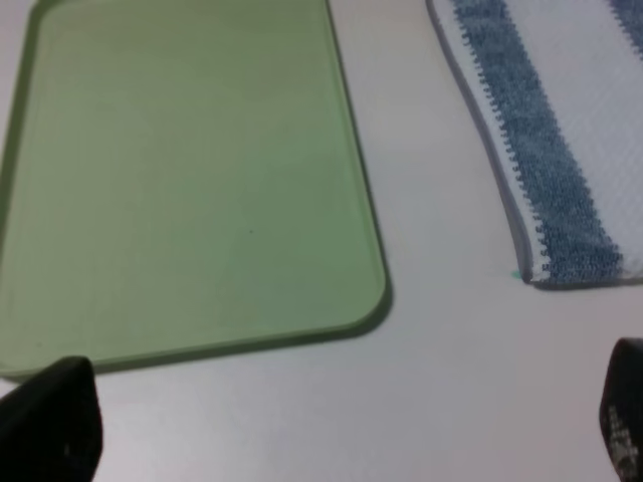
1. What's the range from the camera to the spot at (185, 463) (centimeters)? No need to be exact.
33 cm
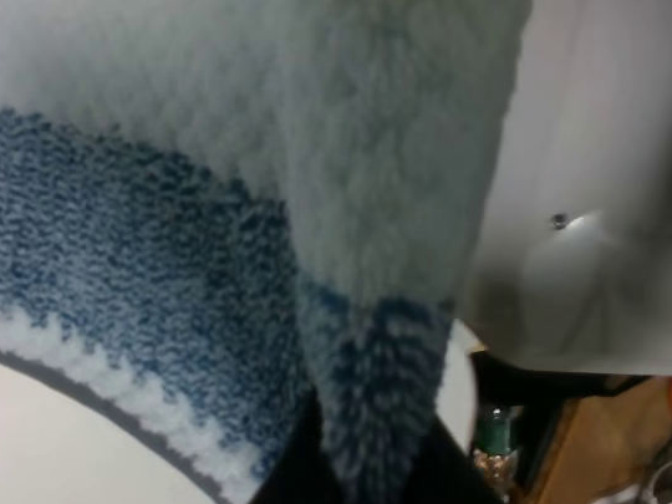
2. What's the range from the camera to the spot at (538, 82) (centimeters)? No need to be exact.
22 cm
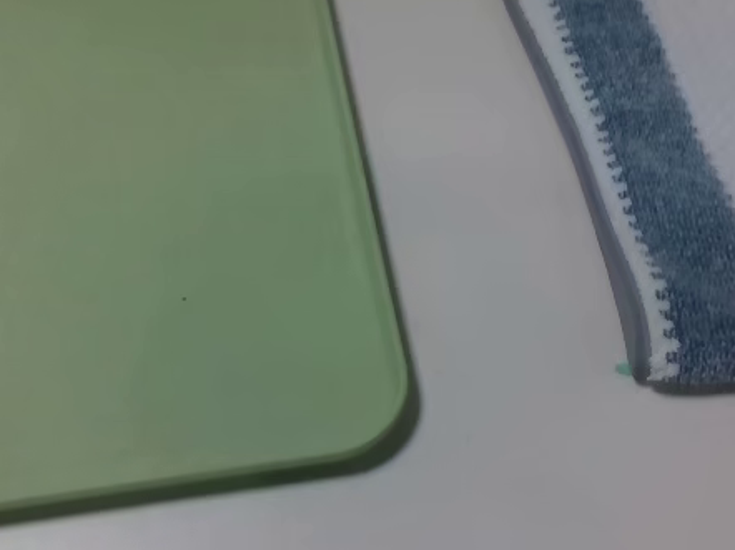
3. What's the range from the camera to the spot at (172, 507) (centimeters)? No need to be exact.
35 cm
